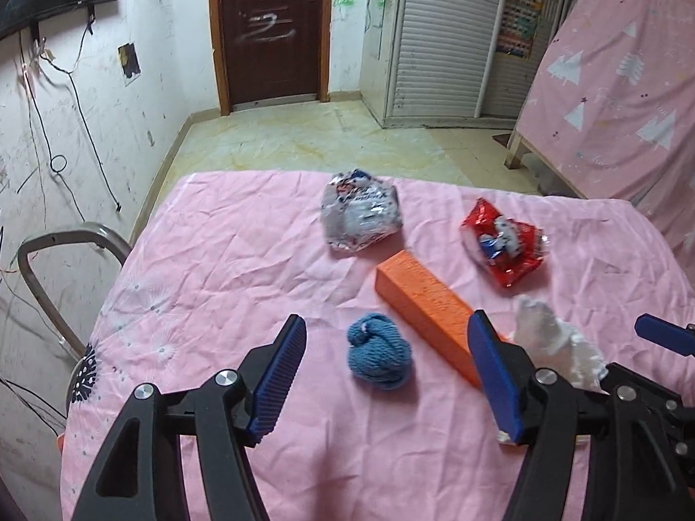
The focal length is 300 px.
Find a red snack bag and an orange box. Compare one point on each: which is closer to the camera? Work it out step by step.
Red snack bag: at (504, 242), depth ≈ 20.4 cm
Orange box: at (426, 308), depth ≈ 16.4 cm
Depths: 16.4 < 20.4
Answer: orange box
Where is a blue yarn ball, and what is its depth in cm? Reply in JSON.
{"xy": [377, 350], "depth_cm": 14.1}
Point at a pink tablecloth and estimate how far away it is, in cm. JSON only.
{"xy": [236, 262], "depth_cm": 19.5}
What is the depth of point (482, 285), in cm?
20.6
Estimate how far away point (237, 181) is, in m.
0.26
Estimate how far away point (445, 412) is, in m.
0.14
